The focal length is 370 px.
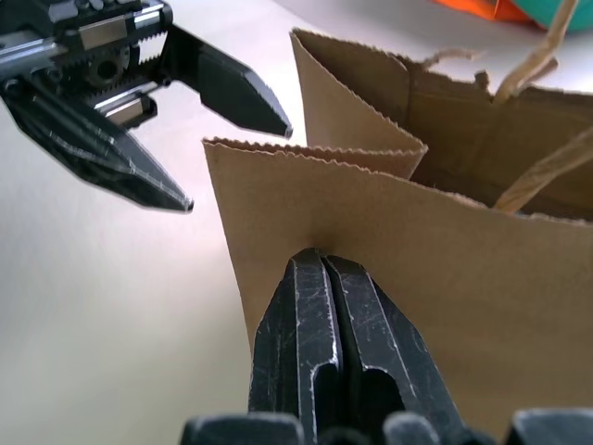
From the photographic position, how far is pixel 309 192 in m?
0.090

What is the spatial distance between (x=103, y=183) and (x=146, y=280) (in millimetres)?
107

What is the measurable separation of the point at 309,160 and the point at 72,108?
81 millimetres

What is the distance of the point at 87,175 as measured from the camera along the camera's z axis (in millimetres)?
122

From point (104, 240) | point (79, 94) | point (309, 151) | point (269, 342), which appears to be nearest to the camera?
point (269, 342)

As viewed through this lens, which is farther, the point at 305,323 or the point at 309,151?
the point at 309,151

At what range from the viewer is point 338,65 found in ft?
0.421

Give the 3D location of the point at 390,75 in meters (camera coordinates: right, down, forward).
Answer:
(0.035, -0.053, 0.126)

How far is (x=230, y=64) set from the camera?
0.511ft

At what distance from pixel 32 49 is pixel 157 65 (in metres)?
0.063

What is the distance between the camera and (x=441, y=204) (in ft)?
0.262

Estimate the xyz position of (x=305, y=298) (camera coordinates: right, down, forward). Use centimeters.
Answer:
(0.3, 1.4, 6.9)

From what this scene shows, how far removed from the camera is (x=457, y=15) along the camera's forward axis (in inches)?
14.10

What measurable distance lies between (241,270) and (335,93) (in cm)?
6.4

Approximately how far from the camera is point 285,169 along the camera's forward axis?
3.49 inches

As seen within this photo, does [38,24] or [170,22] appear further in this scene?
[170,22]

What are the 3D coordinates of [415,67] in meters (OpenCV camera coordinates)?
(0.044, -0.056, 0.127)

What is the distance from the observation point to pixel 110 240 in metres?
0.234

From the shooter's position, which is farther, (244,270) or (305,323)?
(244,270)

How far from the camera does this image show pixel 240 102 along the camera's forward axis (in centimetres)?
16.2

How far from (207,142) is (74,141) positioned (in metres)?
0.051

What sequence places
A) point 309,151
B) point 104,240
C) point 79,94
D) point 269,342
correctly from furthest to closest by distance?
1. point 104,240
2. point 79,94
3. point 309,151
4. point 269,342

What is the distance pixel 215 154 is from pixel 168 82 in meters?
0.109
